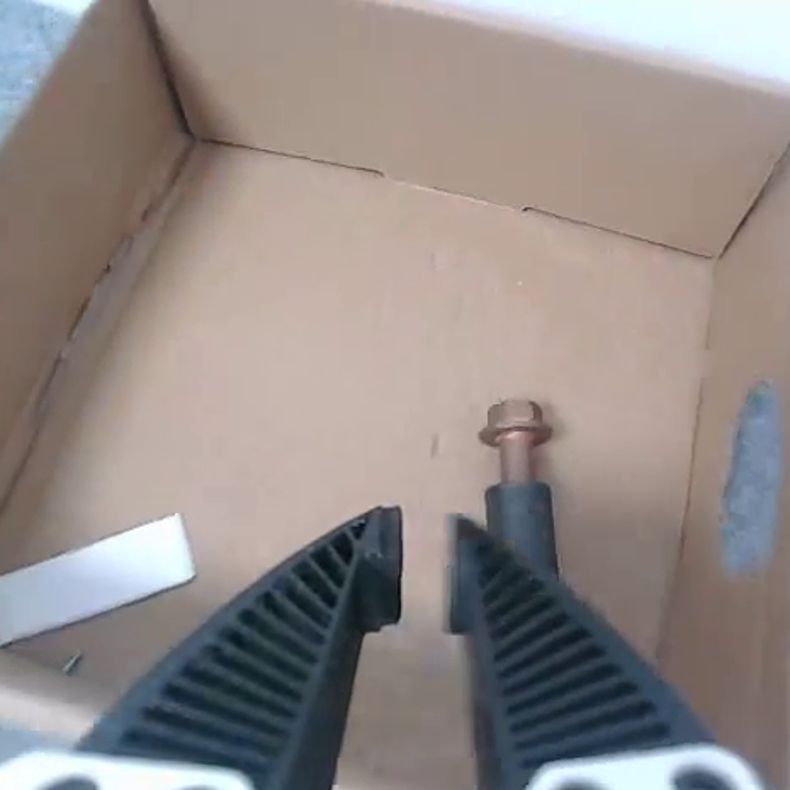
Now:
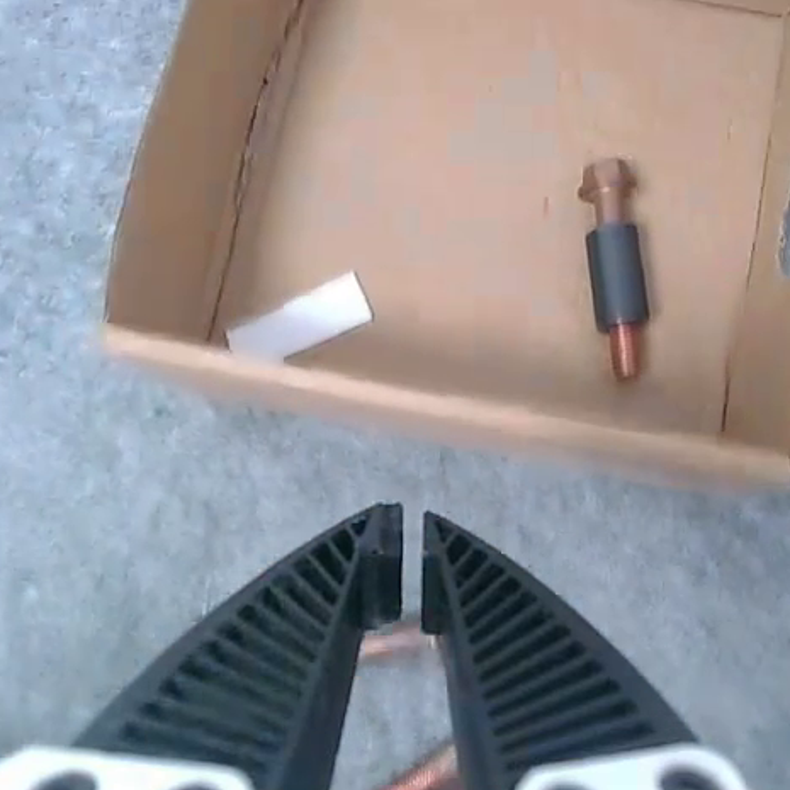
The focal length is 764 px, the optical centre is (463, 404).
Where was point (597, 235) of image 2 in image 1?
[499, 490]
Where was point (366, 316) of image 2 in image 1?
[186, 574]
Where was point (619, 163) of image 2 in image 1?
[531, 407]
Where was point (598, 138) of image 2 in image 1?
[505, 371]
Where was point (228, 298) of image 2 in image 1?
[1, 537]
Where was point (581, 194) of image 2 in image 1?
[483, 437]
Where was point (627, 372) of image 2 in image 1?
hidden
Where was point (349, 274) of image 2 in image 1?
[172, 517]
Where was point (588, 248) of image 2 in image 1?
[487, 504]
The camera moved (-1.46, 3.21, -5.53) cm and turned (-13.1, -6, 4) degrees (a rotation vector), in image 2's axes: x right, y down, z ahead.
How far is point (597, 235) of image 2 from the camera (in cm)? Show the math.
Match in image 1: (499, 490)
Lens distortion: small
With the camera's turn undone = (499, 490) rotated by (13.1, 6, -4) degrees = (580, 309)
Shift in y = 309 - 235 = 74 px
Pixels from centre = 309 - 404 = -95 px
Depth = (focal length × move down - pixels from centre × move ahead) / shift = (764 × 3.21 - (-95) × (-5.53)) / 74 = (2452.44 - 525.35) / 74 = 1927.09 / 74 = 26.0 cm
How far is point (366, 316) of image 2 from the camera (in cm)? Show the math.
Match in image 1: (186, 574)
Lens distortion: small
With the camera's turn undone = (186, 574) rotated by (13.1, 6, -4) degrees = (285, 409)
Shift in y = 409 - 316 = 93 px
Pixels from centre = 409 - 404 = 5 px
Depth = (focal length × move down - pixels from centre × move ahead) / shift = (764 × 3.21 - 5 × (-5.53)) / 93 = (2452.44 - (-27.65)) / 93 = 2480.09 / 93 = 26.7 cm
